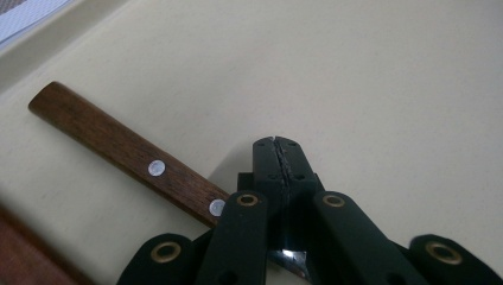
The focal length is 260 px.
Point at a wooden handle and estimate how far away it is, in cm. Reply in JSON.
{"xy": [56, 103], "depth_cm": 10.7}
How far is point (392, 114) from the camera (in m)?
0.136
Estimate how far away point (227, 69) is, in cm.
13.2
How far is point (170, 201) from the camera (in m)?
0.102
